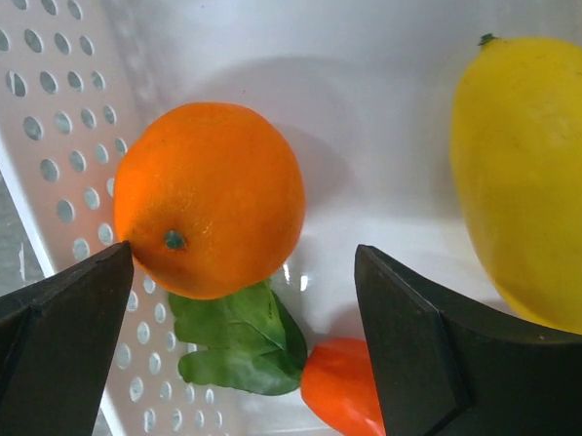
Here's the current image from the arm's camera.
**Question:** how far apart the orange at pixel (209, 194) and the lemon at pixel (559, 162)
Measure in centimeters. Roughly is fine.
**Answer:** approx. 11 cm

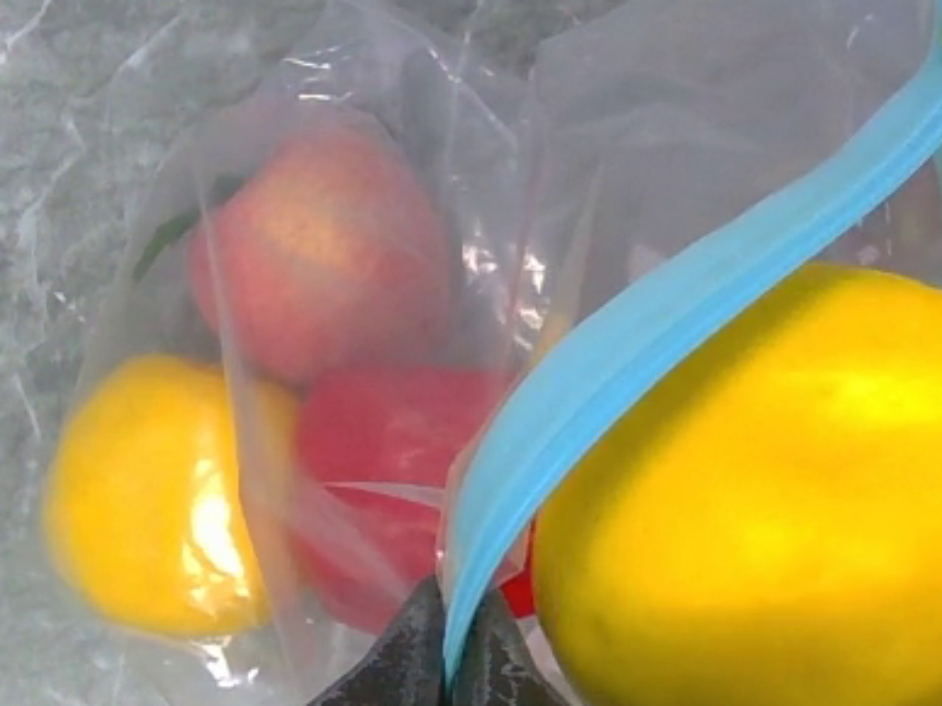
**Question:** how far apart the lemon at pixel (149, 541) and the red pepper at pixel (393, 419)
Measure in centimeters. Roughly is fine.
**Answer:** approx. 7 cm

